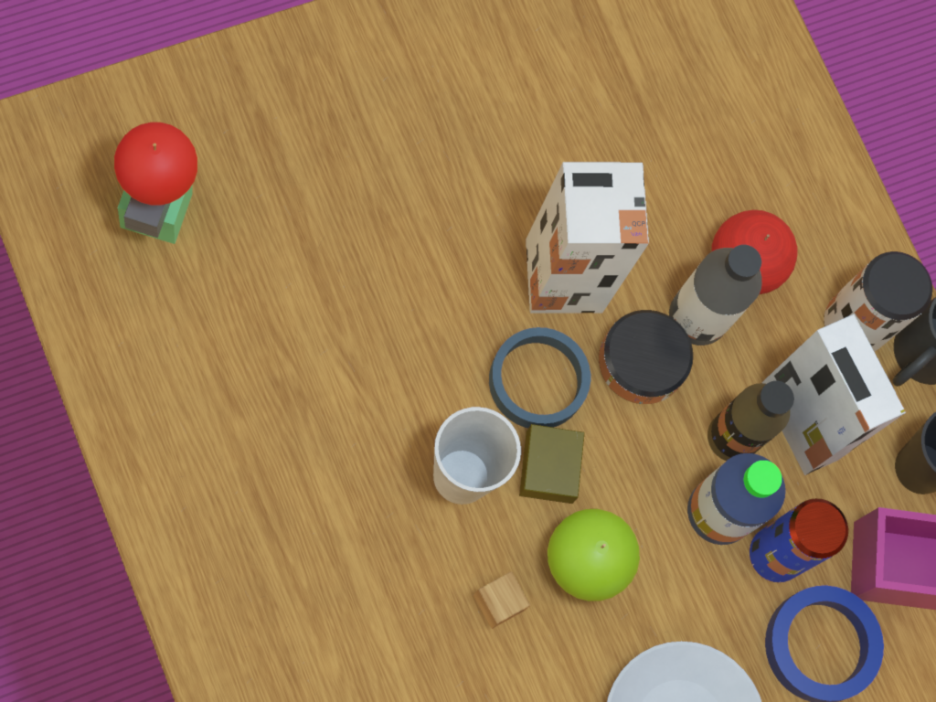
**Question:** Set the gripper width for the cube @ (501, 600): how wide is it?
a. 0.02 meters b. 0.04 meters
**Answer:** b

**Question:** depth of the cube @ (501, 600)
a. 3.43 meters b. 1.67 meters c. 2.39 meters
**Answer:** b

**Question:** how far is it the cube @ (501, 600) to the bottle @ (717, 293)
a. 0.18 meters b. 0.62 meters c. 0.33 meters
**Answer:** c

